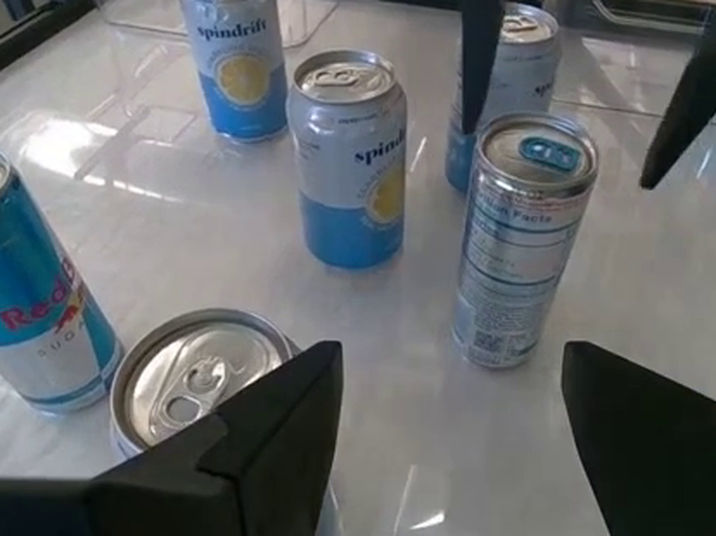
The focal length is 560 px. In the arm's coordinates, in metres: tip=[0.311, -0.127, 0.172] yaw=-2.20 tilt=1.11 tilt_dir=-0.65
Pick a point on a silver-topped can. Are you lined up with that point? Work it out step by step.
Silver-topped can: at (211, 350)
Where the gripper would land, going straight down: below the picture
Gap right in the picture ≈ -0.074 m
Gap up in the picture ≈ 0.045 m
Picture right, in the arm's axes = (cos(yaw), sin(yaw)) = (cos(-2.20), sin(-2.20)) = (-0.589, -0.808)
Picture up, in the arm's axes = (-sin(yaw), cos(yaw)) = (0.808, -0.589)
Move = gap right × picture right + gap up × picture up = -0.074 × (-0.589, -0.808) + 0.045 × (0.808, -0.589) = (0.080, 0.033) m
New position = tip + move = (0.311, -0.127) + (0.080, 0.033) = (0.391, -0.094) m
Distance to move = √(0.080² + 0.033²) = 0.087 m
Lined up (within 0.02 m)? 0.087 ≥ 0.02, so no
